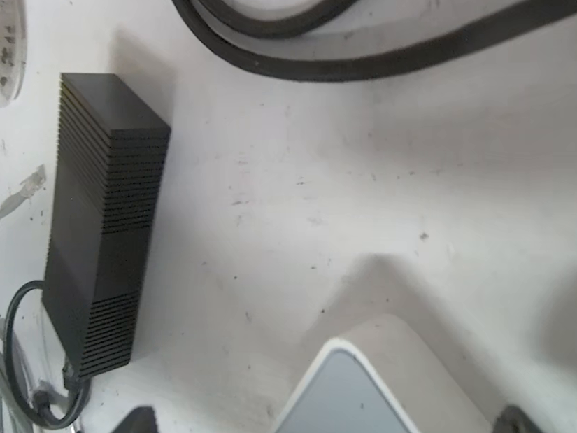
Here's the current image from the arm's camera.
### quick q: the spot at pixel [509, 230] farther from cam than the spot at pixel [247, 361]?
A. No
B. Yes
A

### What's the z-distance of the spot at pixel [390, 148] from the camera?
A. 13.2 centimeters
B. 25.2 centimeters
C. 3.6 centimeters
D. 6.9 centimeters
A

### Could you estimate how far the spot at pixel [574, 359] is from the camera?
A. 10.3 centimeters
B. 22.4 centimeters
C. 48.6 centimeters
A

### So how far away from us is the spot at pixel [203, 290] in this picture?
A. 158.9 centimeters
B. 82.1 centimeters
C. 42.4 centimeters
D. 21.9 centimeters
D

### More than 10 centimeters between the camera and the spot at pixel [250, 46]?
A. No
B. Yes
B

### How far does the spot at pixel [390, 148] sit from the spot at pixel [119, 416]?
A. 54.7 centimeters
B. 80.1 centimeters
C. 37.4 centimeters
D. 25.6 centimeters
D

### Where along the depth axis is the spot at pixel [119, 416], counting from the camera?
A. 22.1 centimeters
B. 31.0 centimeters
C. 15.7 centimeters
D. 43.6 centimeters
B

### how far is it the spot at pixel [203, 290] to the spot at pixel [250, 46]
A. 10.4 centimeters
B. 6.4 centimeters
A

